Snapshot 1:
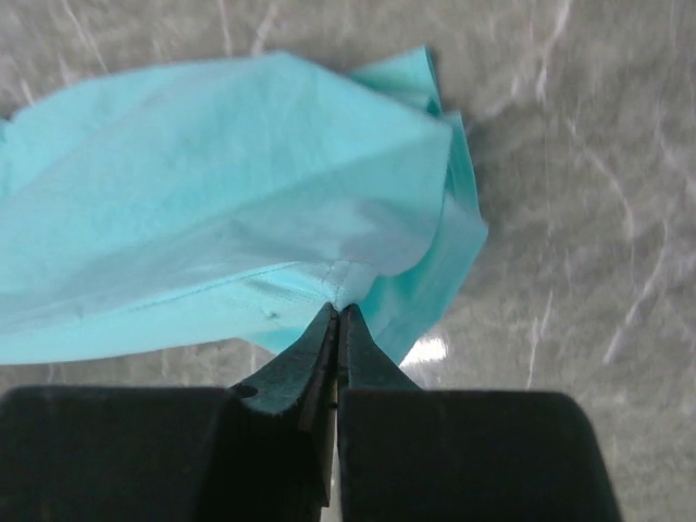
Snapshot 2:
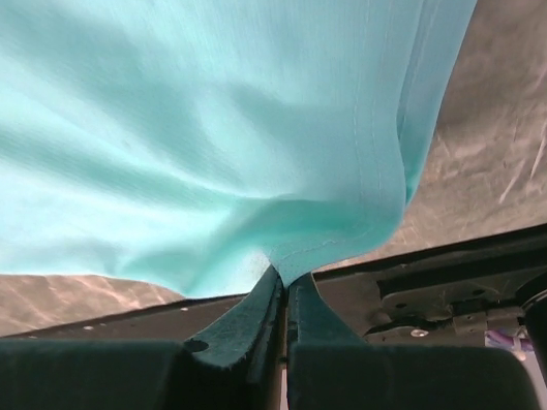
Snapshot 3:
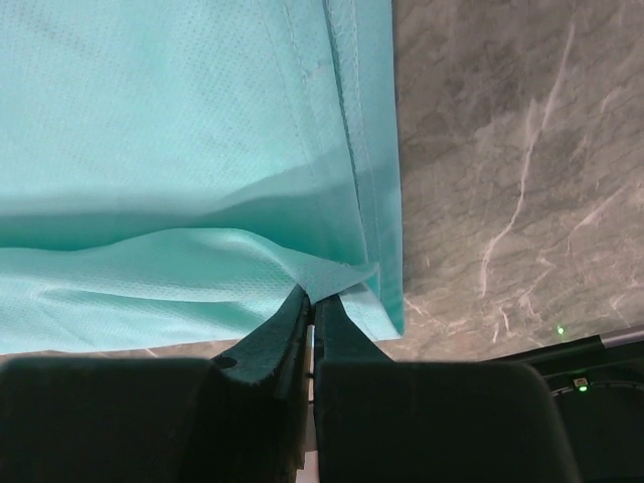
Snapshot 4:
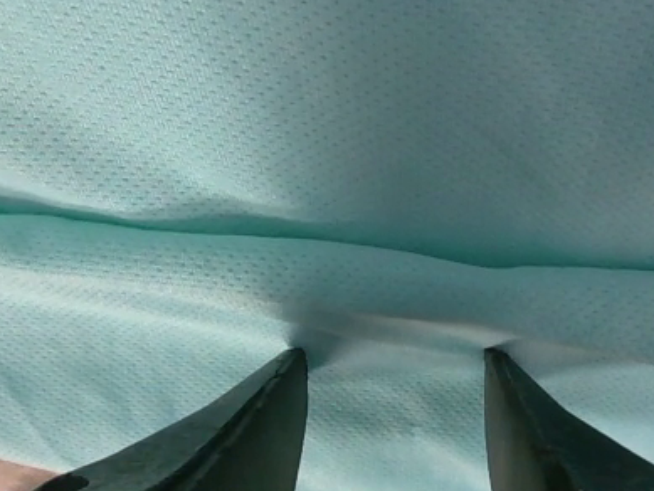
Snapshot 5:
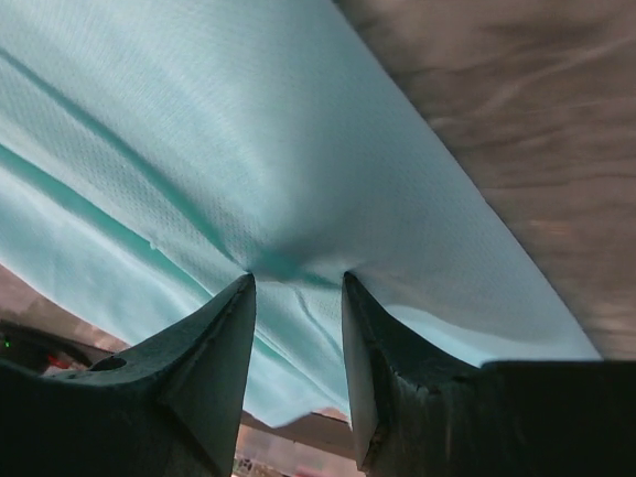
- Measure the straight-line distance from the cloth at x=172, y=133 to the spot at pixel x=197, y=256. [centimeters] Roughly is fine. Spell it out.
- five centimetres
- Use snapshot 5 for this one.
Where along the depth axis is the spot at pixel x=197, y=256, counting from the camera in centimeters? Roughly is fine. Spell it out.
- fifteen centimetres
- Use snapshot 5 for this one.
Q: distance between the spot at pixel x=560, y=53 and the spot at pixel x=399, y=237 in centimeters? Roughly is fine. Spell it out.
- six centimetres
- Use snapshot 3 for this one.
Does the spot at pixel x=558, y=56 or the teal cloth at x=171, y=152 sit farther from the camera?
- the teal cloth at x=171, y=152
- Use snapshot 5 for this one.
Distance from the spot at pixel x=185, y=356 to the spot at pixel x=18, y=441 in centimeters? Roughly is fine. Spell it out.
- four centimetres
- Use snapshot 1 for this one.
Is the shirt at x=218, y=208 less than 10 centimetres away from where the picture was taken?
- no
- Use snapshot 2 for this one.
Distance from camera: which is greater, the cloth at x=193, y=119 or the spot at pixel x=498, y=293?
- the spot at pixel x=498, y=293
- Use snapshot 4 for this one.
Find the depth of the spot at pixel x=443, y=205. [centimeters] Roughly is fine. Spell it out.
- eleven centimetres
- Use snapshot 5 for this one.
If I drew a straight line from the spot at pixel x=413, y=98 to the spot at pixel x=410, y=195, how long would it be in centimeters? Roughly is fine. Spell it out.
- three centimetres
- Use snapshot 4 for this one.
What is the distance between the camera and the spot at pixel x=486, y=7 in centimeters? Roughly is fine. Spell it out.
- nine centimetres
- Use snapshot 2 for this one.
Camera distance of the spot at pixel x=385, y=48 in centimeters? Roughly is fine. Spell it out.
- eleven centimetres
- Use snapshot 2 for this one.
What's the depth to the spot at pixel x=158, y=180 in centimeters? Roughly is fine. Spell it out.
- sixteen centimetres
